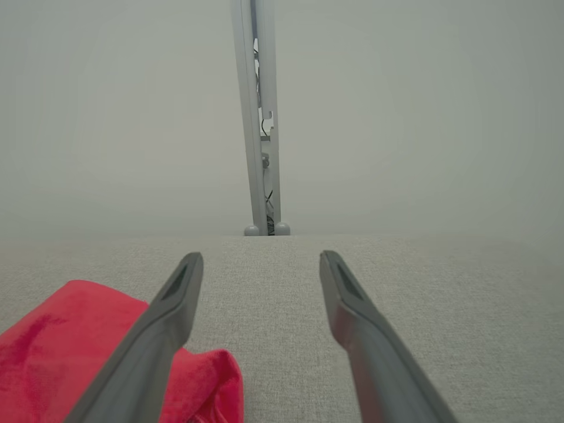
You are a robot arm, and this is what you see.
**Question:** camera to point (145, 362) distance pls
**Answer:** ~61 millimetres

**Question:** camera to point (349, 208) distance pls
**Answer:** ~718 millimetres

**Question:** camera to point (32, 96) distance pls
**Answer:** ~603 millimetres

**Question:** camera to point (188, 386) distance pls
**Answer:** ~150 millimetres

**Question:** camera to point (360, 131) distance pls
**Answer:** ~649 millimetres

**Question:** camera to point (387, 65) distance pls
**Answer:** ~602 millimetres

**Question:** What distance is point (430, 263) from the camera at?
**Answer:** ~346 millimetres

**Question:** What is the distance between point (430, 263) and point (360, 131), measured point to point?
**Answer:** ~381 millimetres

